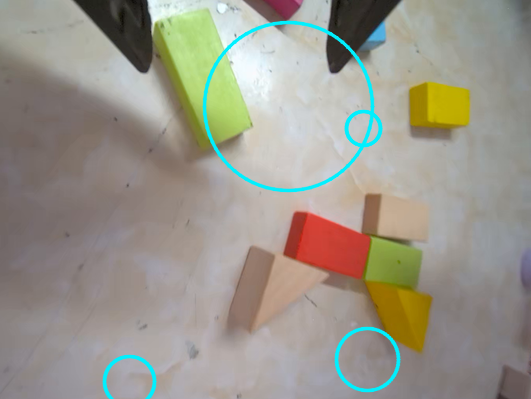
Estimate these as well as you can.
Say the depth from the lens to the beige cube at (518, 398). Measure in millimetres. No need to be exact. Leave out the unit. 306
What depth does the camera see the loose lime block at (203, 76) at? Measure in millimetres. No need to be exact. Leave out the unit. 136
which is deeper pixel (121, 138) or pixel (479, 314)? pixel (479, 314)
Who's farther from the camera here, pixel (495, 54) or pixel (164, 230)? pixel (495, 54)
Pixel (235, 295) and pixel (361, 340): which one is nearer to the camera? pixel (235, 295)
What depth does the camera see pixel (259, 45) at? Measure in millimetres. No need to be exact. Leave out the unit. 167
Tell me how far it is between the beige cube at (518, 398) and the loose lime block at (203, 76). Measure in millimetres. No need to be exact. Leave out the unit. 437
